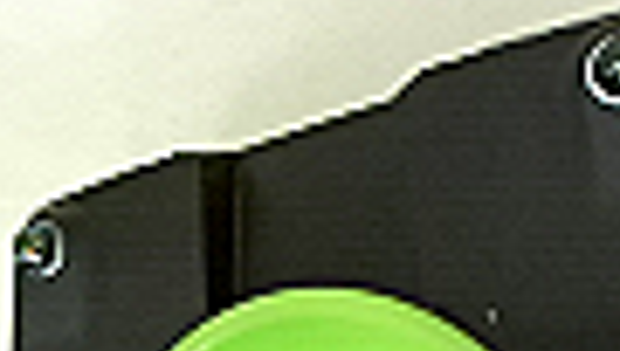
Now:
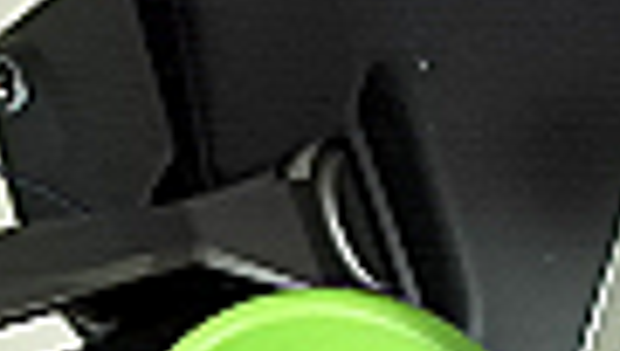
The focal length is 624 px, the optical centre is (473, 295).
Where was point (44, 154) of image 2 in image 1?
[62, 325]
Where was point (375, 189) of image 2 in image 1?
out of view
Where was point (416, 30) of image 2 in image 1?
[490, 278]
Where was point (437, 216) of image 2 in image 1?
out of view
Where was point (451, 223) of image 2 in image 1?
out of view
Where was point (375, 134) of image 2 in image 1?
out of view
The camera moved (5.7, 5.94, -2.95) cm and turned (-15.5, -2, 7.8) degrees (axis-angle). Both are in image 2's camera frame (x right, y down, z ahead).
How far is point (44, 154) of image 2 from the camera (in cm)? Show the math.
Same point in image 1: (62, 325)
Lens distortion: small
Without the rotation = (62, 325) rotated by (15.5, 2, -7.8) degrees = (84, 210)
Disparity in y = 210 - 154 = 56 px
Pixels from centre = 210 - 295 = -85 px
Depth = (focal length * move down - pixels from centre * move ahead) / disparity = (624 * 5.94 - (-85) * (-2.95)) / 56 = (3706.56 - 250.75) / 56 = 3455.81 / 56 = 61.7 cm
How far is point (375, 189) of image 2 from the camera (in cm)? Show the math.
Same point in image 1: out of view, so can't triangulate
Depth by eye: about 41.9 cm
